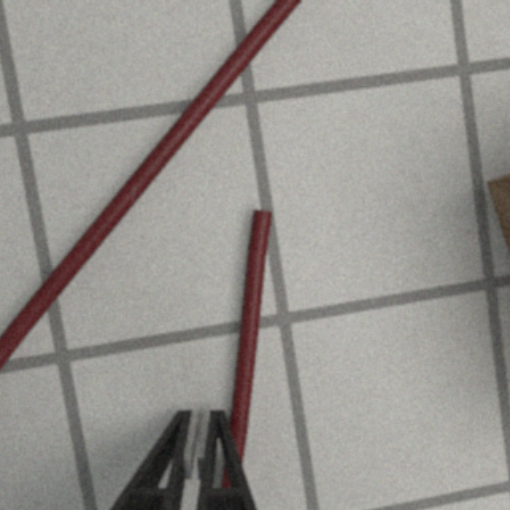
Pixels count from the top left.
How far up or down in the gripper frame must the TCP shift to be aligned with the point at 363,21?
A: 0.072 meters up B: 0.072 meters down
A
How far forward along the approach axis does the point at 363,21 sit relative to the gripper's fingertips? Use metres.
0.027 meters
can u tell if the point at 363,21 is left or right of gripper
A: right B: left
A
to point at the point at 506,359 how must the gripper move in left right and up down
A: 0.062 meters left, then 0.007 meters up B: 0.062 meters right, then 0.007 meters up
B
How much reach is still needed along the approach axis to get level with the point at 506,359? Use metres.
0.011 meters
